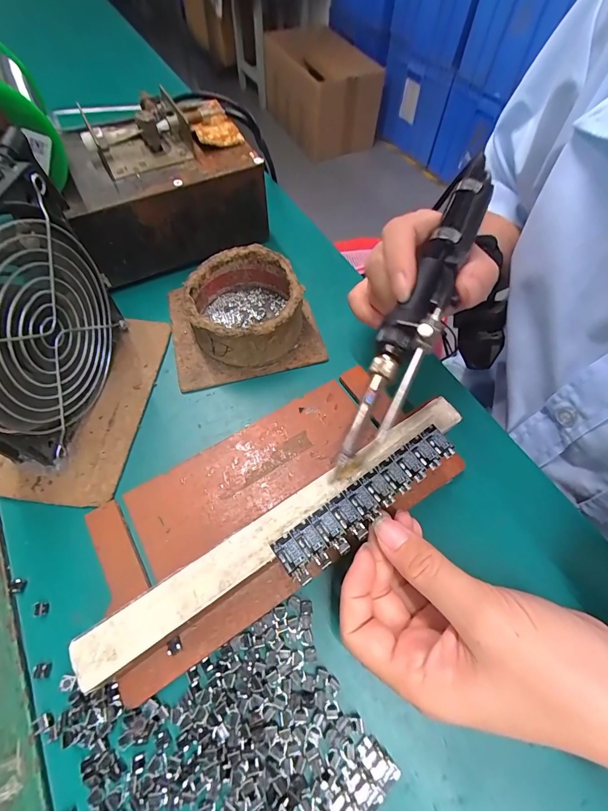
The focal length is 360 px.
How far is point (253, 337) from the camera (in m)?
0.247
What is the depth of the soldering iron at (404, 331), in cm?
18.0
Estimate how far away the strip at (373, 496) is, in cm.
18.4
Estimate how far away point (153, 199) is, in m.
0.254
